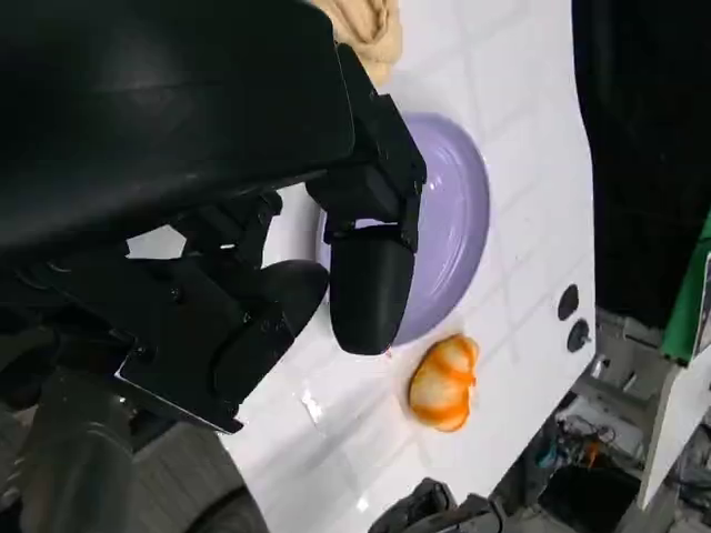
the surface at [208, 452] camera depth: 46.6 inches.
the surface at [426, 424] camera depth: 18.3 inches.
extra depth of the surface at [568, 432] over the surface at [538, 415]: 58.0 inches.
